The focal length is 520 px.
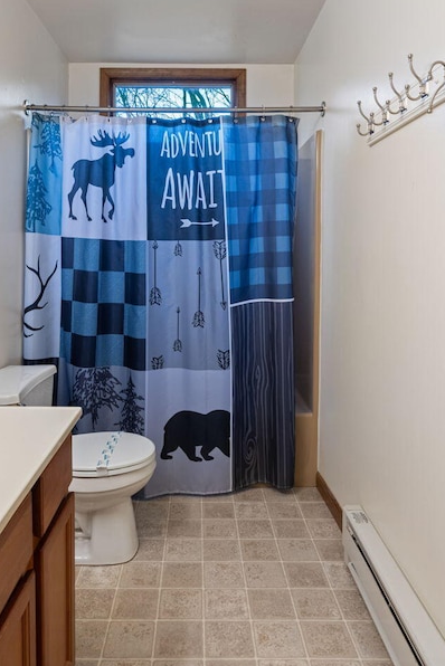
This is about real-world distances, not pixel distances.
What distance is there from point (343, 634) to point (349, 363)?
2.93 feet

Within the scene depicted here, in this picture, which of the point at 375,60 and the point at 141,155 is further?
the point at 141,155

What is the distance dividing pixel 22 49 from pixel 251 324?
165 centimetres

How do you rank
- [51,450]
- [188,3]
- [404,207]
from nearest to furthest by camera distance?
1. [51,450]
2. [404,207]
3. [188,3]

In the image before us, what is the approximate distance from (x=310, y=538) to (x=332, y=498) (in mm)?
223

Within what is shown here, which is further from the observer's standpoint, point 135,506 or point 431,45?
point 135,506

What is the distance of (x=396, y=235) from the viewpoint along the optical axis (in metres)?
1.59

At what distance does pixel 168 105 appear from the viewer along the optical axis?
3.06m

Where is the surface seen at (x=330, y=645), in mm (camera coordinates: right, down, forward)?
(323, 930, 1741)

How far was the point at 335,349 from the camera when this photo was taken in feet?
7.68

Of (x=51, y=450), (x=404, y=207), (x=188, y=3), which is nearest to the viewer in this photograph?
(x=51, y=450)

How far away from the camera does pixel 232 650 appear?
171 centimetres

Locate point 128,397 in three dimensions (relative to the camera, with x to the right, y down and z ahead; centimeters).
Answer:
(-45, 29, 253)

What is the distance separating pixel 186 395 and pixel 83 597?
927 millimetres

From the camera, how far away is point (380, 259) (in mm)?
1739

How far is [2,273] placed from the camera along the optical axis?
212cm

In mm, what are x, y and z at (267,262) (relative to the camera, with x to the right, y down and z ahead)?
(216, -347, 2470)

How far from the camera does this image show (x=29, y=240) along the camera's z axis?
2.33 metres

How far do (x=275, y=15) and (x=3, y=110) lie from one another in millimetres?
1399

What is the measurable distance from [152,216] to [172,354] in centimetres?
67

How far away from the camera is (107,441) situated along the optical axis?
2178 millimetres

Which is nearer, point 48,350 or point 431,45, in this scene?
point 431,45

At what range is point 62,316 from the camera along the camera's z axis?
8.03ft
